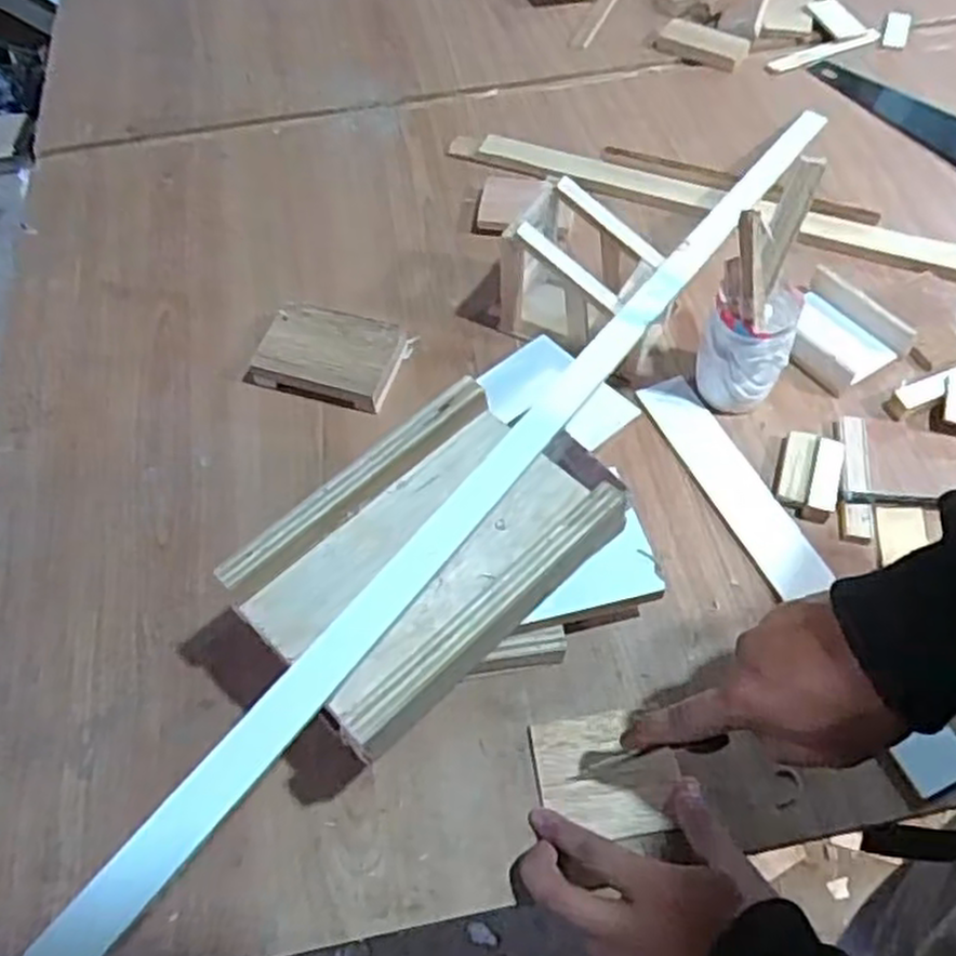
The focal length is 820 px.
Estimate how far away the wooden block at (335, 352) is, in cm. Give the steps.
Opposite edges: (261, 338), (398, 372)
Real size ~ 11.7 cm
Size in the image = sqrt((398 - 261)**2 + (372 - 338)**2) = 141 px
Depth = focal length * real size / size in the image = 820 * 11.7 / 141 = 68.0 cm
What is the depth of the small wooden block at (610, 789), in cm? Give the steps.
Opposite edges: (535, 774), (680, 774)
Real size ~ 8.9 cm
Size in the image = 680 - 535 = 145 px
Depth = focal length * real size / size in the image = 820 * 8.9 / 145 = 50.3 cm
